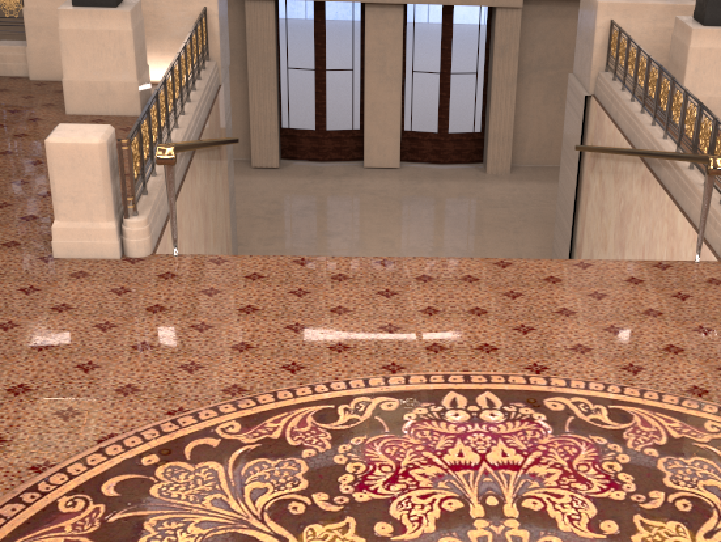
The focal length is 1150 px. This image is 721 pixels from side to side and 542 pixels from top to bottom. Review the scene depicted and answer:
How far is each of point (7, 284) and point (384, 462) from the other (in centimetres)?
321

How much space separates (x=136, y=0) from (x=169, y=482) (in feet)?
23.8

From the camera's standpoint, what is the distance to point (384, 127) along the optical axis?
65.5ft

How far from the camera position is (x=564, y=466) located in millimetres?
5591

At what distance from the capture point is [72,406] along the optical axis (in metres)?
6.12

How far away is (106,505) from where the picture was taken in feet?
17.3

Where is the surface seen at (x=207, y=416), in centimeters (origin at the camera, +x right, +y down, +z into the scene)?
(-80, 76, 604)

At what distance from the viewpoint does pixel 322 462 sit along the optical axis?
5618mm

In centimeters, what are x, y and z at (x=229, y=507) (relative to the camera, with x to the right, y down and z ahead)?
(-60, 108, 525)

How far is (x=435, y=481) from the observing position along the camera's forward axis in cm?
546

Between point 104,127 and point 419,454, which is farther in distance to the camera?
point 104,127

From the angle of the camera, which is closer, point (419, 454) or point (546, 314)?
point (419, 454)

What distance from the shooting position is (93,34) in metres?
11.2

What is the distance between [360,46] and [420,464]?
1498cm

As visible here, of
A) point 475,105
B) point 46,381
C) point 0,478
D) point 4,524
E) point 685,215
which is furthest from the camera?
point 475,105

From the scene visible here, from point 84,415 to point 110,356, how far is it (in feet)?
2.27

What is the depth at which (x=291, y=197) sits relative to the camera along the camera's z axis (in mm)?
18793

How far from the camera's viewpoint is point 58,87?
1246cm

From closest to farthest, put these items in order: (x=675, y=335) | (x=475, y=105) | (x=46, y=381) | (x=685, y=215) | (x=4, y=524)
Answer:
1. (x=4, y=524)
2. (x=46, y=381)
3. (x=675, y=335)
4. (x=685, y=215)
5. (x=475, y=105)

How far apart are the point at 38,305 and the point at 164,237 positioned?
1433 millimetres

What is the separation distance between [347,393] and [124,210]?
8.30ft

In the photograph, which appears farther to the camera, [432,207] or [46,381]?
[432,207]

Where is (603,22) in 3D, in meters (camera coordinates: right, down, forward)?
(2.59, -2.61, 12.53)
